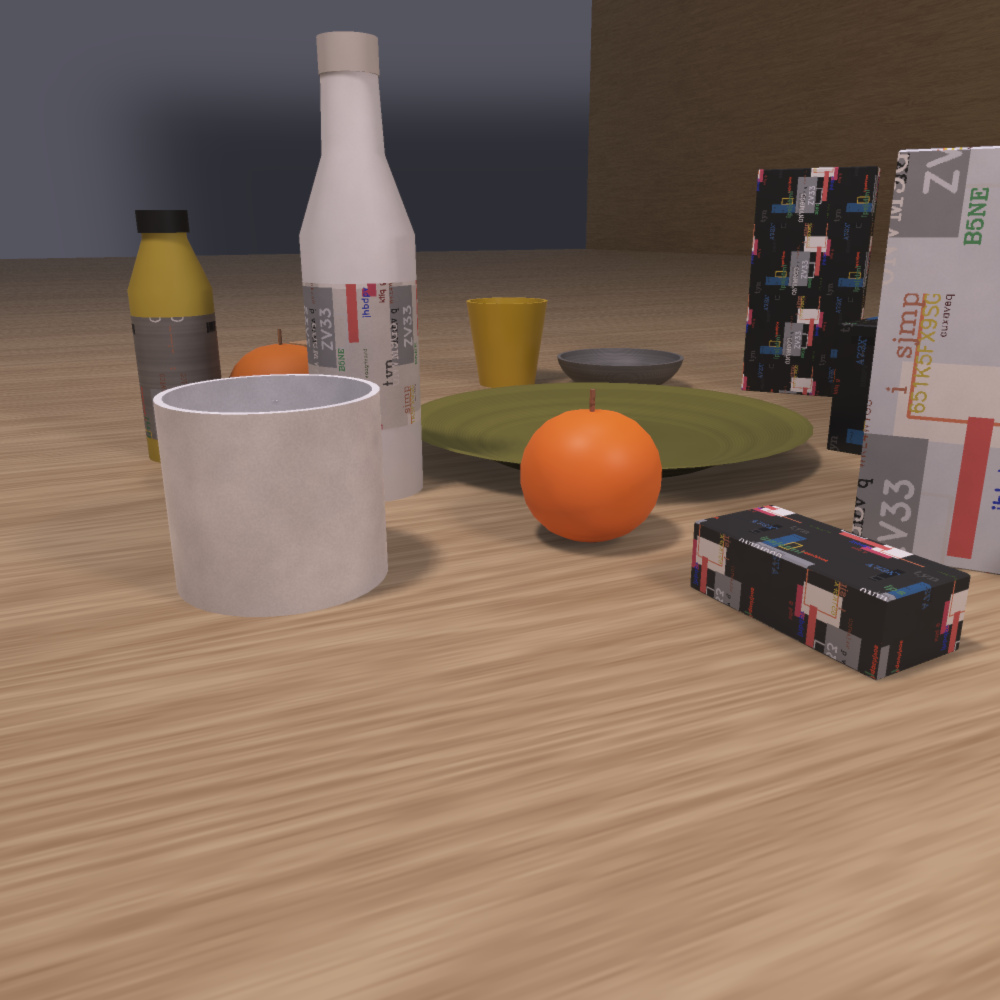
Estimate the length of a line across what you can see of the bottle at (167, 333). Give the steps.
Physical size ≈ 4.8 cm
Edges: (134, 338), (215, 328)
Size in pixels = √((215 - 134)² + (338 - 328)²) = 82 px
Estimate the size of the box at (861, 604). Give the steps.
Physical size ≈ 9.9 cm
Edges: (693, 546), (959, 639)
Size in pixels = √((959 - 693)² + (639 - 546)²) = 282 px
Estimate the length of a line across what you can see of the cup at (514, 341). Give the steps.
Physical size ≈ 6.1 cm
Edges: (473, 343), (540, 340)
Size in pixels = √((540 - 473)² + (343 - 340)²) = 67 px
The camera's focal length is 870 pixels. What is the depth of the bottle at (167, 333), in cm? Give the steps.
Depth = focal length · physical size / size in pixels = 870 · 4.8 / 82 = 50.9 cm
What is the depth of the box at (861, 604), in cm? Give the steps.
Depth = focal length · physical size / size in pixels = 870 · 9.9 / 282 = 30.5 cm
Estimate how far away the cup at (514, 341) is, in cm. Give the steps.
Depth = focal length · physical size / size in pixels = 870 · 6.1 / 67 = 79.2 cm
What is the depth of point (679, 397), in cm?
66.7
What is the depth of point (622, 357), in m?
0.837
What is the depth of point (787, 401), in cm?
73.4
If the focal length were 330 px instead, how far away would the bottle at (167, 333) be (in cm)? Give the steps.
Depth = focal length · physical size / size in pixels = 330 · 4.8 / 82 = 19.3 cm
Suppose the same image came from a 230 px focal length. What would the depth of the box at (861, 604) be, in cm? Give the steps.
Depth = focal length · physical size / size in pixels = 230 · 9.9 / 282 = 8.1 cm
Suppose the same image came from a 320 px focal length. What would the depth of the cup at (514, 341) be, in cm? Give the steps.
Depth = focal length · physical size / size in pixels = 320 · 6.1 / 67 = 29.1 cm
